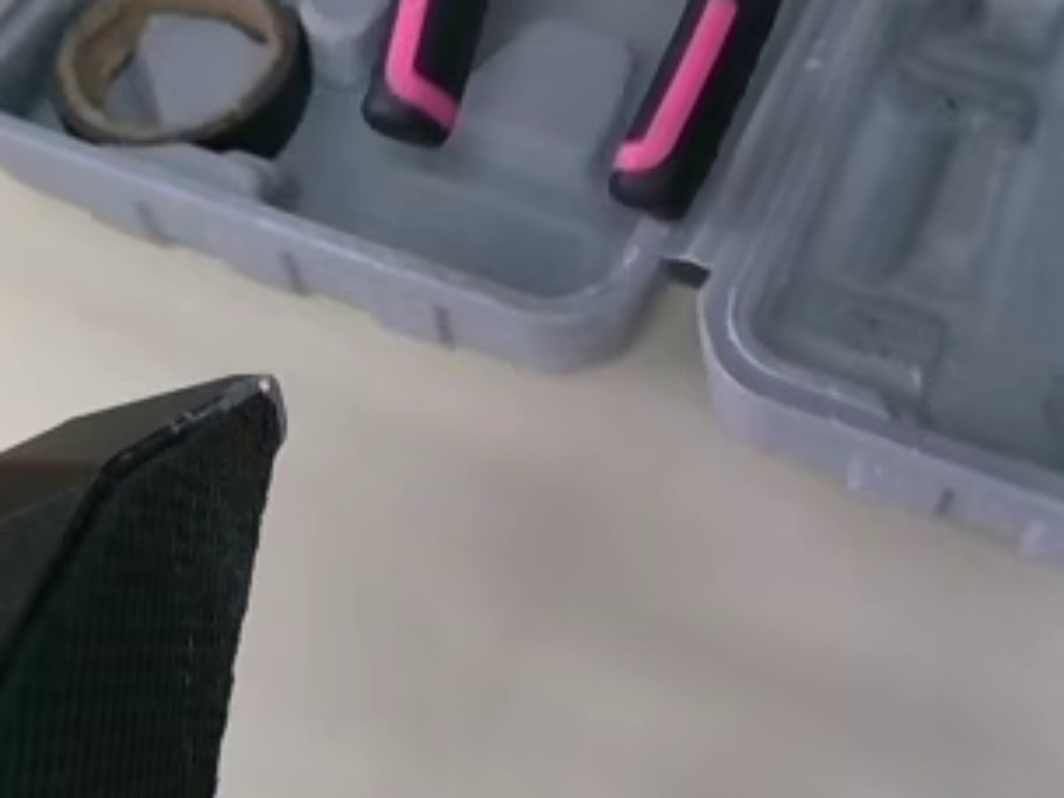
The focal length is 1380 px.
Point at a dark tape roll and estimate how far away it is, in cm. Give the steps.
Position in the image: (106, 36)
Edges: (58, 51), (310, 69)
Apparent size = √((310 − 58)² + (69 − 51)²) = 253 px
Real size ≈ 4.2 cm
Depth = focal length × real size ÷ apparent size = 1380 × 4.2 ÷ 253 = 22.9 cm
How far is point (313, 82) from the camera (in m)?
0.23
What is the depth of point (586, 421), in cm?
20.4
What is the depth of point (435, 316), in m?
0.20
